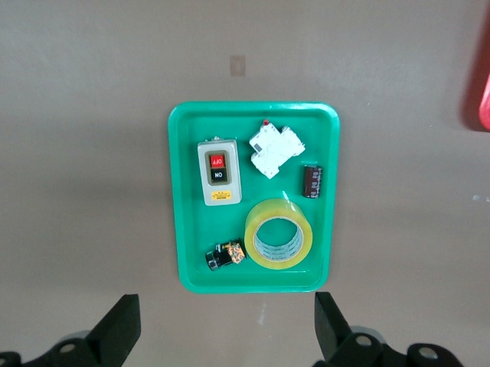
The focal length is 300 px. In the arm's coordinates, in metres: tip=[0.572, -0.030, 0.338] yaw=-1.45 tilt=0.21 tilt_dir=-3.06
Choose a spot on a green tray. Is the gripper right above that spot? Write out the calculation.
Green tray: at (203, 225)
Spot straight below the gripper: (242, 163)
Offset right in the picture ≈ -0.071 m
Offset up in the picture ≈ -0.111 m
Picture right, in the arm's axes = (cos(yaw), sin(yaw)) = (cos(-1.45), sin(-1.45)) = (0.121, -0.993)
Picture up, in the arm's axes = (-sin(yaw), cos(yaw)) = (0.993, 0.121)
Move = offset right · picture right + offset up · picture up = -0.071 · (0.121, -0.993) + (-0.111) · (0.993, 0.121) = (-0.119, 0.057) m
Goal = tip + move = (0.572, -0.030) + (-0.119, 0.057) = (0.453, 0.027) m
Distance to move = √((-0.119)² + 0.057²) = 0.132 m
Lined up (within 0.02 m)? 0.132 ≥ 0.02, so no
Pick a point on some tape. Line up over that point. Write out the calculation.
Tape: at (278, 258)
Spot straight below the gripper: (242, 163)
Offset right in the picture ≈ 0.058 m
Offset up in the picture ≈ -0.154 m
Picture right, in the arm's axes = (cos(yaw), sin(yaw)) = (cos(-1.45), sin(-1.45)) = (0.121, -0.993)
Picture up, in the arm's axes = (-sin(yaw), cos(yaw)) = (0.993, 0.121)
Move = offset right · picture right + offset up · picture up = 0.058 · (0.121, -0.993) + (-0.154) · (0.993, 0.121) = (-0.146, -0.076) m
Goal = tip + move = (0.572, -0.030) + (-0.146, -0.076) = (0.426, -0.106) m
Distance to move = √((-0.146)² + (-0.076)²) = 0.165 m
Lined up before the move (within 0.02 m)? 0.165 ≥ 0.02, so no
